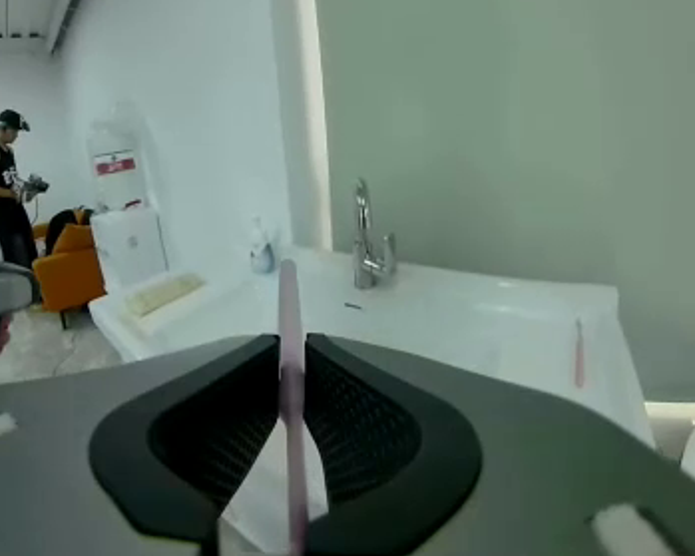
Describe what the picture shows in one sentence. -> A gripper holds a slim pinkish stick in front of a white sink with a chrome faucet, while a person in dark clothes and a cap stands near an orange armchair in the background on the left.
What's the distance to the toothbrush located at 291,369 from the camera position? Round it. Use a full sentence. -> The camera depth at the toothbrush located at 291,369 is 11 centimeters.
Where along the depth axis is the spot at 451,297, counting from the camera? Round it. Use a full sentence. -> The z-distance from the camera to the spot at 451,297 is 63 centimeters.
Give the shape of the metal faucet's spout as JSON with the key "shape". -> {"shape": "curved"}
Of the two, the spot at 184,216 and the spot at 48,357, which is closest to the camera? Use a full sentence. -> Of the two, the spot at 184,216 and the spot at 48,357, the one nearest the camera is the spot at 184,216.
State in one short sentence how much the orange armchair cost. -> The photo can't show what the armchair cost.
